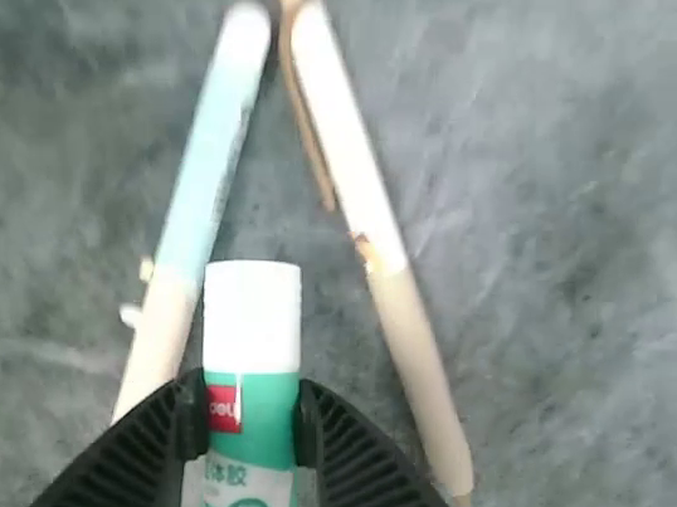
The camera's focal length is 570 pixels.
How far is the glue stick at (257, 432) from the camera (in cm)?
11.8
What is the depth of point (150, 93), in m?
0.137
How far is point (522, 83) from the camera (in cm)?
14.4
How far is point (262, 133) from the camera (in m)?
0.141
